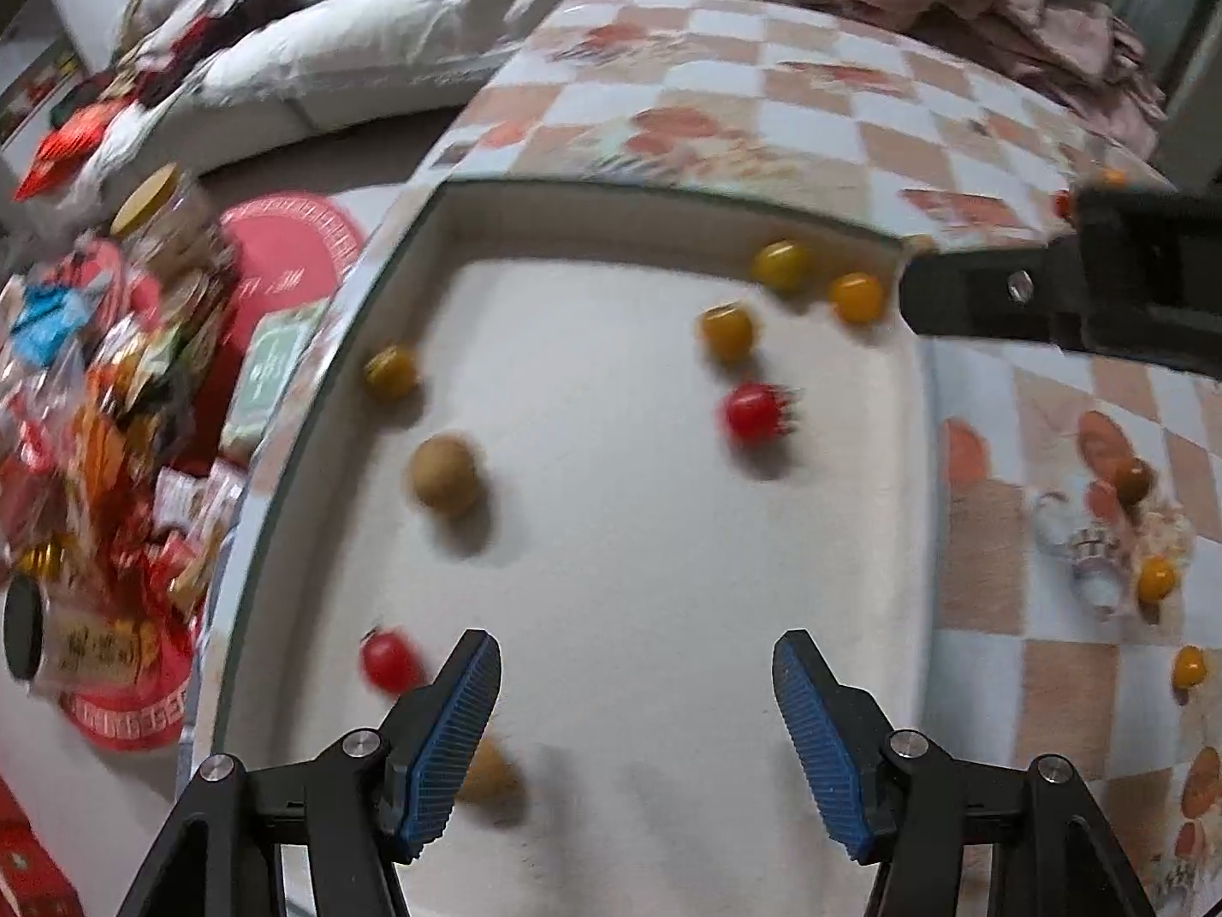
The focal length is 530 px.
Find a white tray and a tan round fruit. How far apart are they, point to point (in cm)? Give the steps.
White tray: pixel (637, 564), depth ≈ 17.0 cm
Tan round fruit: pixel (442, 471), depth ≈ 15.8 cm
Gap across the image ≈ 6.8 cm
Depth gap = 17.0 - 15.8 = 1.2 cm
Distance = √(gap across the image² + depth gap²) = √(6.8² + 1.2²) = 6.9 cm
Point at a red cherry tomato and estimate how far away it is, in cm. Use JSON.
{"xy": [390, 660], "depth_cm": 14.5}
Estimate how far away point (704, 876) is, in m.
0.136
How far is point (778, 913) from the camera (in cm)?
13.0
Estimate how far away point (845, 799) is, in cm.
6.8
